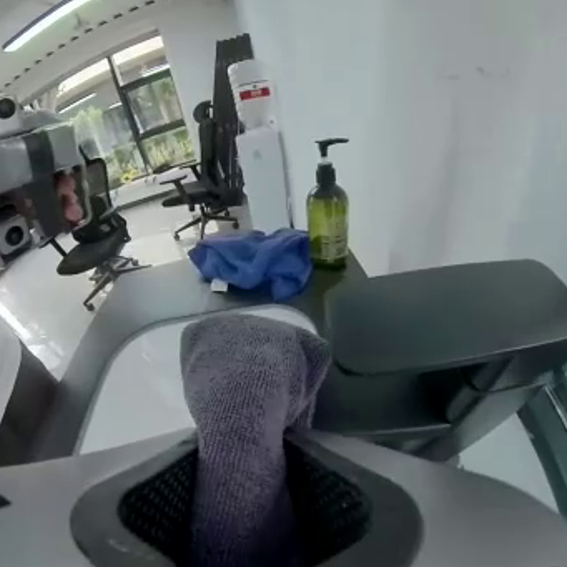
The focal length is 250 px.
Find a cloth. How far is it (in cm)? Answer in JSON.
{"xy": [243, 428], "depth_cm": 8.4}
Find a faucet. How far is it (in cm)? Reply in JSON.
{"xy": [459, 318], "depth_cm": 6.3}
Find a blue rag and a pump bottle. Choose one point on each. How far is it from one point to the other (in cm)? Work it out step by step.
Blue rag: at (251, 261), depth ≈ 37.1 cm
Pump bottle: at (326, 218), depth ≈ 32.9 cm
Gap in the image plane ≈ 11.7 cm
Depth gap = 37.1 − 32.9 = 4.2 cm
Total distance = √(gap in the image plane² + depth gap²) = √(11.7² + 4.2²) = 12.4 cm
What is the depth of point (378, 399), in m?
0.106
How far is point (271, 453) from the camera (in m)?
0.083
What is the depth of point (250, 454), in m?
0.079
